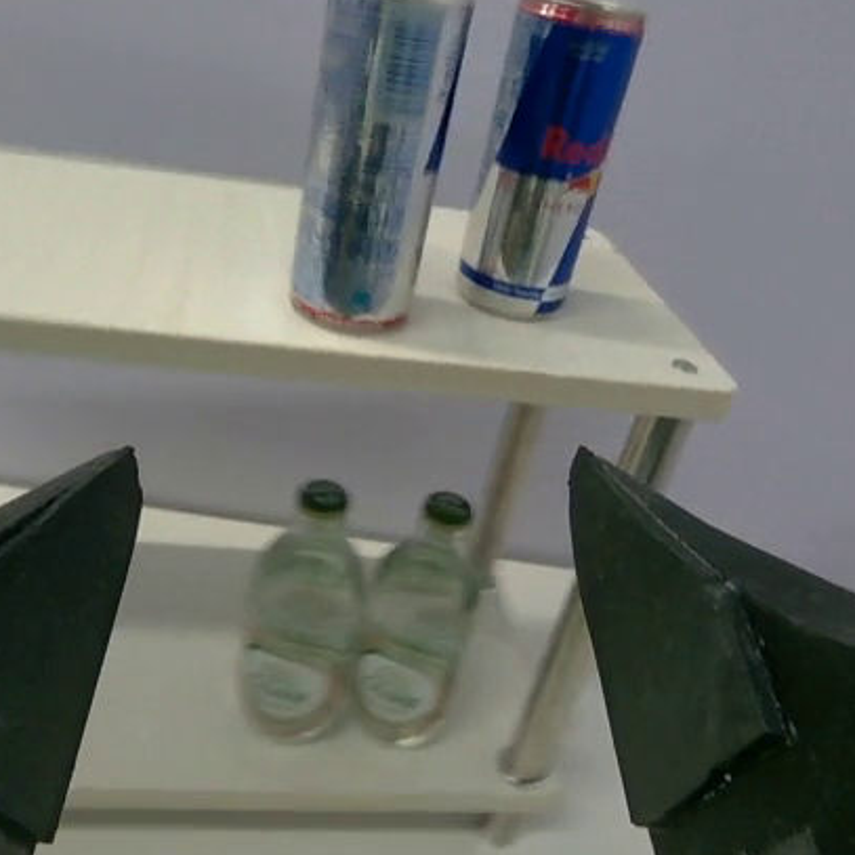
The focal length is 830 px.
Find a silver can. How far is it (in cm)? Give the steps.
Location: (372, 143)
Endpoints: (311, 138), (442, 157)
Apparent size = √((442 − 311)² + (157 − 138)²) = 132 px
Actual size ≈ 5.1 cm
Depth = focal length × actual size / apparent size = 830 × 5.1 / 132 = 32.1 cm
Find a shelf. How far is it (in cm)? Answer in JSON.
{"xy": [7, 246], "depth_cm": 34.8}
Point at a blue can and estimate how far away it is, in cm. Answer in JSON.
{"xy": [555, 154], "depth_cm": 34.5}
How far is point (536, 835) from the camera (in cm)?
52.9
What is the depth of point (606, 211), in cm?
61.0
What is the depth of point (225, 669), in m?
0.522
